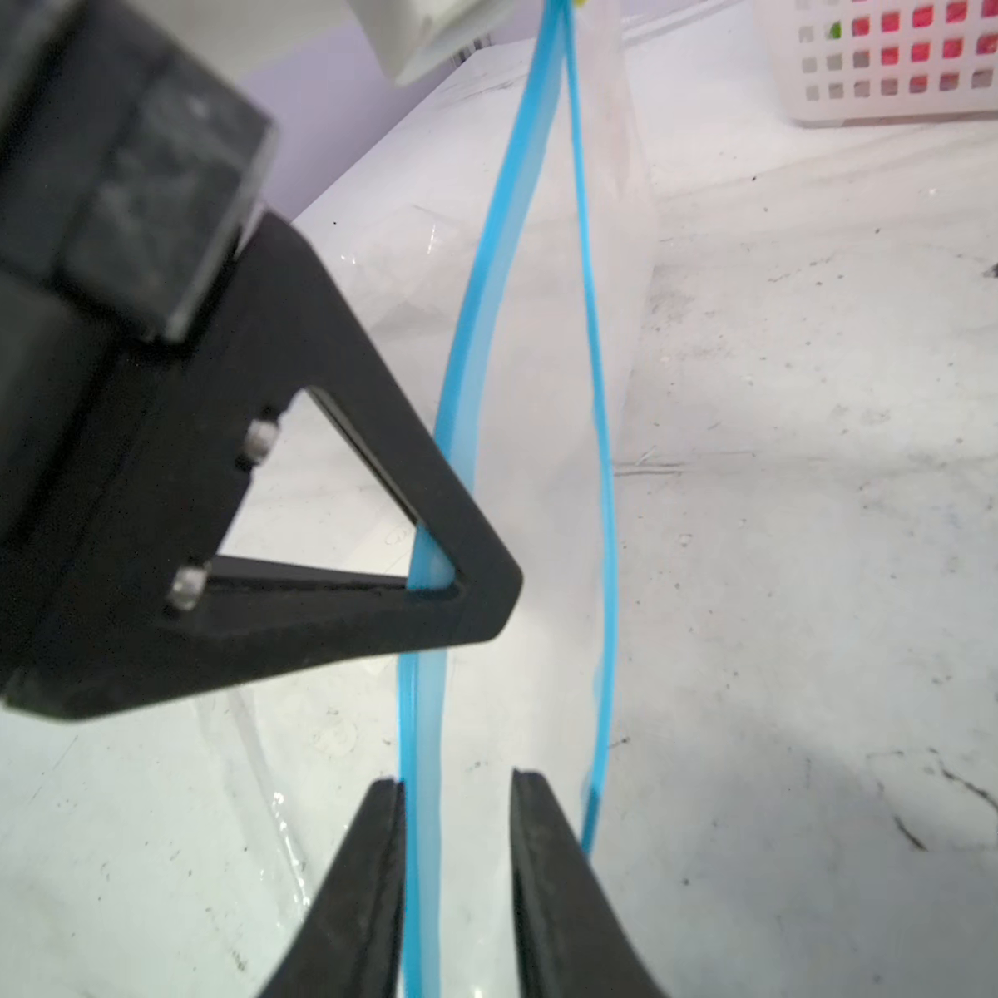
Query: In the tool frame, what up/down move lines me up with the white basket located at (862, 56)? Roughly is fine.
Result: 5 in up
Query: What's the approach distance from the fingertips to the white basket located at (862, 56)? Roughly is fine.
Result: 9 in
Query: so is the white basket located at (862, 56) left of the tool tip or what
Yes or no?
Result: no
